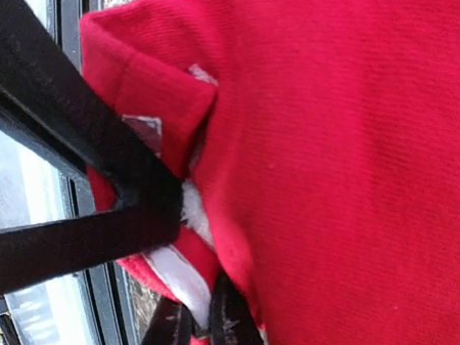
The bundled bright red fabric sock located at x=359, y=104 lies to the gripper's right.
